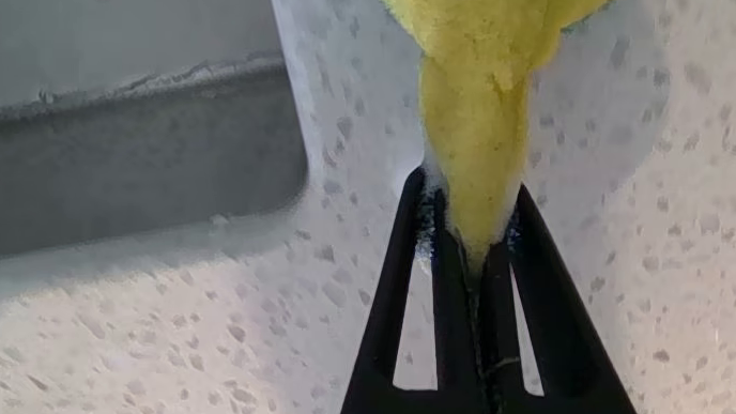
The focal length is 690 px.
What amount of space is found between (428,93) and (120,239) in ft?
0.274

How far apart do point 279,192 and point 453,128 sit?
0.185 feet

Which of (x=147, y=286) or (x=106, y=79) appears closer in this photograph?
(x=147, y=286)

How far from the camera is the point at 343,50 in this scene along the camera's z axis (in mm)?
135

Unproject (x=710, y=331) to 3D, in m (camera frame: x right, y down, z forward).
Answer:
(0.077, 0.028, 0.151)

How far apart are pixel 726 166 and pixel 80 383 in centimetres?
15.0

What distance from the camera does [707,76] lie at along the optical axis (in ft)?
0.437

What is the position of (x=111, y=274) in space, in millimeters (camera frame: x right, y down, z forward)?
(-56, 15, 153)

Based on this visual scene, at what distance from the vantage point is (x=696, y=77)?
0.438 ft

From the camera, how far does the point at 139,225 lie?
16.4 cm

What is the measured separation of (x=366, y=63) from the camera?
136 millimetres

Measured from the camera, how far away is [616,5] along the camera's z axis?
130mm

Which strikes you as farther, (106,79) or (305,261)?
(106,79)

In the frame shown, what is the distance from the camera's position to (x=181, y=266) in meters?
0.151

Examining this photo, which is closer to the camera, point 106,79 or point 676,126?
point 676,126

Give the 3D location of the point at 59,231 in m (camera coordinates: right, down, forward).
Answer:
(-0.075, 0.006, 0.170)

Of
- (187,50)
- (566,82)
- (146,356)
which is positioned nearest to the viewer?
(566,82)

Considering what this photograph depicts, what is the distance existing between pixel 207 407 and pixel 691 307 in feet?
0.369

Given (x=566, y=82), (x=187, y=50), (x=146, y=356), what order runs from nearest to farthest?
(x=566, y=82) → (x=146, y=356) → (x=187, y=50)

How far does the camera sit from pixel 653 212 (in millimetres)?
143

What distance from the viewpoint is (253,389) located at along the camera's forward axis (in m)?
0.160

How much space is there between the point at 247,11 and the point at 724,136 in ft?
0.836
